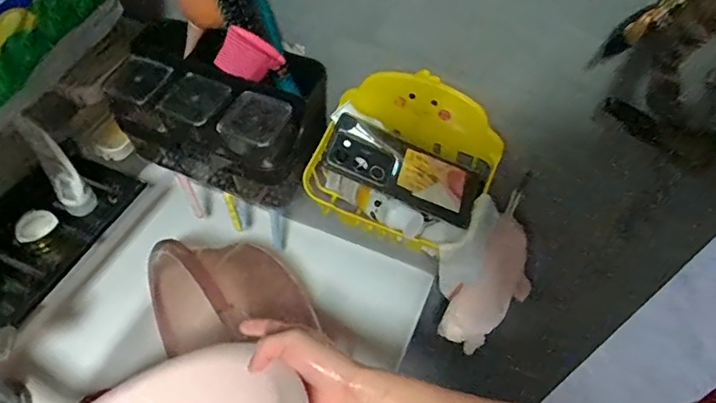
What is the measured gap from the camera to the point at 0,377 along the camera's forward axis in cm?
61.1

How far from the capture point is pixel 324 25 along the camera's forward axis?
0.533 meters

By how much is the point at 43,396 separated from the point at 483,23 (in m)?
0.686

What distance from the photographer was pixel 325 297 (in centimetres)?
75.8

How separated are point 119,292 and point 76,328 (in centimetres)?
7.6

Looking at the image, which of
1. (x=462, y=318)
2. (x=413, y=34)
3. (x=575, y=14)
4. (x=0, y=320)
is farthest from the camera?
(x=462, y=318)

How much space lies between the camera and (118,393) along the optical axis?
544 mm

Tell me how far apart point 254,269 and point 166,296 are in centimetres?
17.0

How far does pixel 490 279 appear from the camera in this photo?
2.258 feet

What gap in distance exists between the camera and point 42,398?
25.28 inches

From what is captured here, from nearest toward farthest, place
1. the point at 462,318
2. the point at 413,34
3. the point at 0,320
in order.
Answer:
the point at 413,34 → the point at 0,320 → the point at 462,318

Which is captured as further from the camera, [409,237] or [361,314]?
[361,314]

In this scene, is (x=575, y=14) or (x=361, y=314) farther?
(x=361, y=314)

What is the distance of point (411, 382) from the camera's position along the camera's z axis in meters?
0.431

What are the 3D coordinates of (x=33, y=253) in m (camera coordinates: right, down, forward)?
(-0.392, 0.063, 0.613)

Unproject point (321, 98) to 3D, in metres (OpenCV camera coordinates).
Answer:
(-0.043, -0.119, 0.584)

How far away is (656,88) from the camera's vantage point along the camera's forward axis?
1.370ft

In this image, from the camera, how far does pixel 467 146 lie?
1.818 ft

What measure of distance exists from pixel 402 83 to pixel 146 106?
0.269 m

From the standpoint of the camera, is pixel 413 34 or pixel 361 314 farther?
pixel 361 314

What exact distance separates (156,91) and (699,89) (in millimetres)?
499

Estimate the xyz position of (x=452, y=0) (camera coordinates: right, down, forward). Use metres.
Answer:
(0.089, -0.190, 0.478)

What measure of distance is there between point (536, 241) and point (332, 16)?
36.7cm
